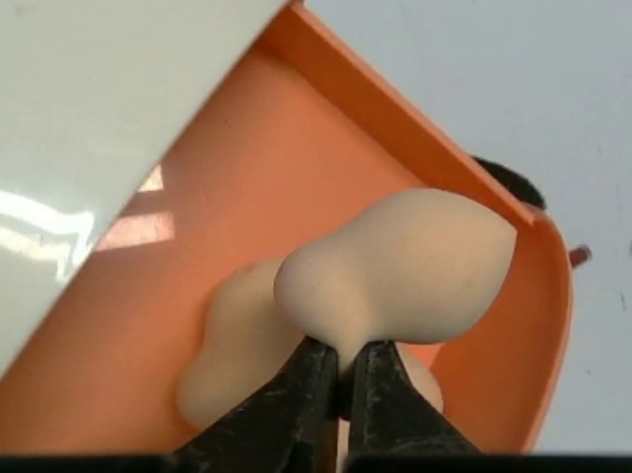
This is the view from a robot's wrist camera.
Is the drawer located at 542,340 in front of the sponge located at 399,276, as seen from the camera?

No

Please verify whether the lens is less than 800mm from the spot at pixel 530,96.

Yes

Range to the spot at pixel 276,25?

228mm

